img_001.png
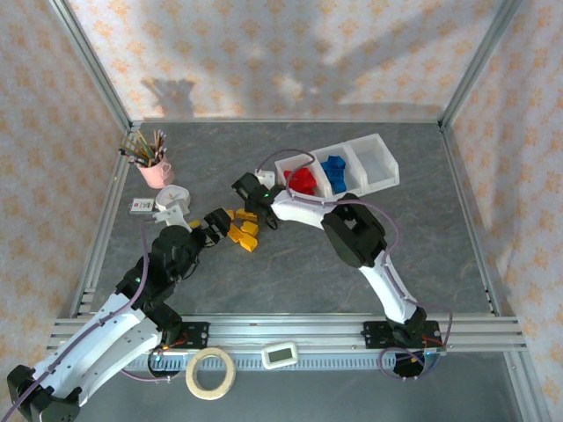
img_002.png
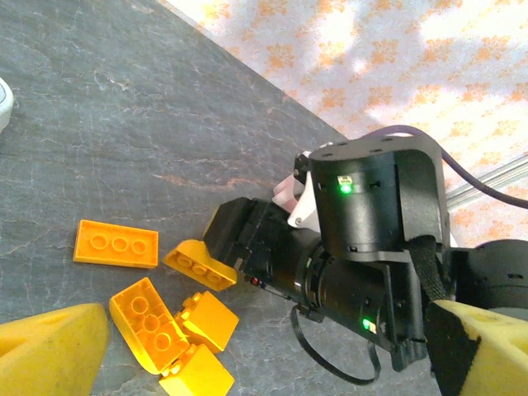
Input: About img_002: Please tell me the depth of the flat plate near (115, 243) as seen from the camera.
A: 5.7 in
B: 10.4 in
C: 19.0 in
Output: B
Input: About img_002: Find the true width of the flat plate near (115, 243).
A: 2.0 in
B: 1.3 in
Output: B
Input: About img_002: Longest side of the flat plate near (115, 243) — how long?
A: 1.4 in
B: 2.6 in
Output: B
